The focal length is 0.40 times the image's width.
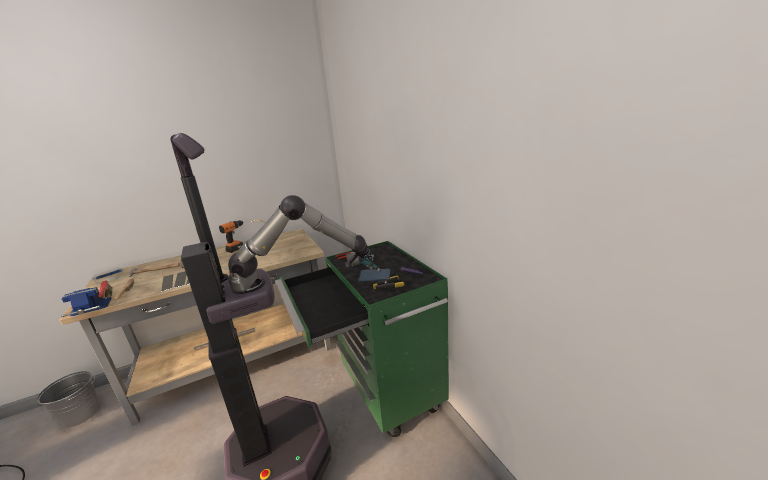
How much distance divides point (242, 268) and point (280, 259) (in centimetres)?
97.0

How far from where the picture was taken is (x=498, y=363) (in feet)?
4.922

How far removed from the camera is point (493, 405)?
5.293 ft

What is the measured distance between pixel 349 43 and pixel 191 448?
2.714 meters

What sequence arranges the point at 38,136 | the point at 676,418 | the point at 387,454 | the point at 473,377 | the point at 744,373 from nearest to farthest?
the point at 744,373
the point at 676,418
the point at 473,377
the point at 387,454
the point at 38,136

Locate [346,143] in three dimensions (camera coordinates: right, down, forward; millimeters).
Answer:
(-295, -760, 2564)

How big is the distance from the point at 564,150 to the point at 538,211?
0.218m

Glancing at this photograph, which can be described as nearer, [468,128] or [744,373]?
[744,373]

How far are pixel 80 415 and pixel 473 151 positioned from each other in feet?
9.846

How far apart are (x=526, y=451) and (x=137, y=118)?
2978 millimetres

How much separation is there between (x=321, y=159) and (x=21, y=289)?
87.76 inches

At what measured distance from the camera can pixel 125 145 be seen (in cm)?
219.1

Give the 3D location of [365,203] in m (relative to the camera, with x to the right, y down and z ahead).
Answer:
(-0.142, -0.280, 2.502)

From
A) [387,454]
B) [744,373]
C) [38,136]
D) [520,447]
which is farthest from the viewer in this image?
[38,136]

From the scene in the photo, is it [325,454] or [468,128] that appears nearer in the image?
[468,128]

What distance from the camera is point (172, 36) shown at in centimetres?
213.7

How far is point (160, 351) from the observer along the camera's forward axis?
2.489 m

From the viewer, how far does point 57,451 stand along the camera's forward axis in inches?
80.23

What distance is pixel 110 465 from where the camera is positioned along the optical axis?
1923mm

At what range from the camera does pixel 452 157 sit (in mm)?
1450

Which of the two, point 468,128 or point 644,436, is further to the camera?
point 468,128

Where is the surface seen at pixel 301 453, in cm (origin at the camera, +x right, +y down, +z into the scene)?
(-41.3, 106.9, 163.0)

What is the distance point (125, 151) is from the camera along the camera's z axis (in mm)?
2200
